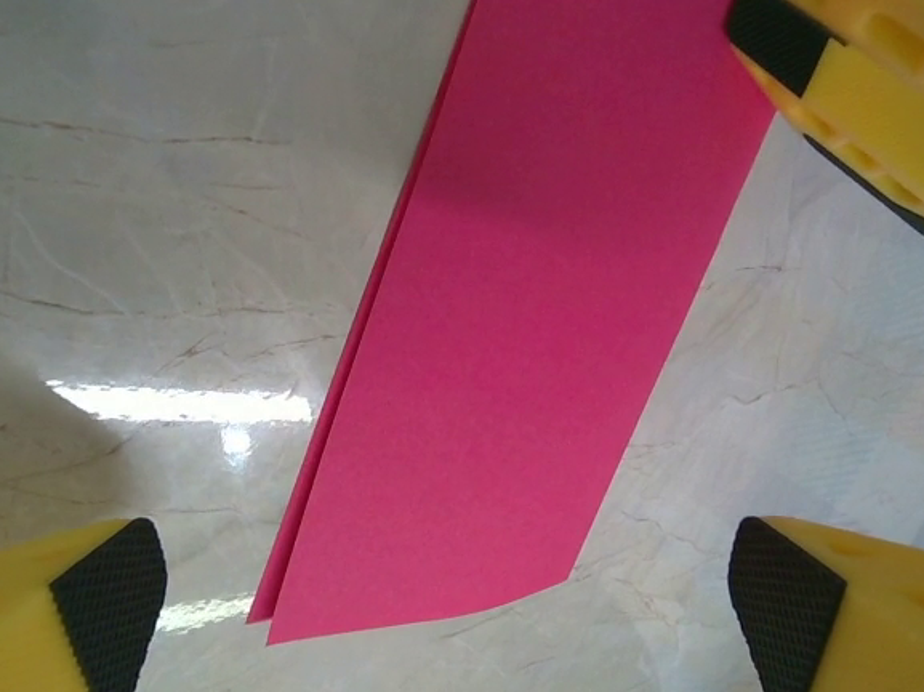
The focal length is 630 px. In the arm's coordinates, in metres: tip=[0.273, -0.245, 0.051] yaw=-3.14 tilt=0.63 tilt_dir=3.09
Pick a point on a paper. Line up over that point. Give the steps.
Paper: at (449, 599)
Going straight down, the gripper lands at: (335, 434)
Offset right in the image ~ 0.027 m
Offset up in the image ~ -0.067 m
Image right, in the arm's axes = (cos(yaw), sin(yaw)) = (cos(-3.14), sin(-3.14)) = (-1.000, -0.002)
Image up, in the arm's axes = (-sin(yaw), cos(yaw)) = (0.002, -1.000)
Move = offset right * image right + offset up * image up = 0.027 * (-1.000, -0.002) + (-0.067) * (0.002, -1.000) = (-0.027, 0.067) m
Target = tip + move = (0.273, -0.245) + (-0.027, 0.067) = (0.246, -0.178) m
Length of the move = sqrt((-0.027)**2 + 0.067**2) = 0.072 m
Lined up already (within 0.02 m)? 0.072 >= 0.02, so no
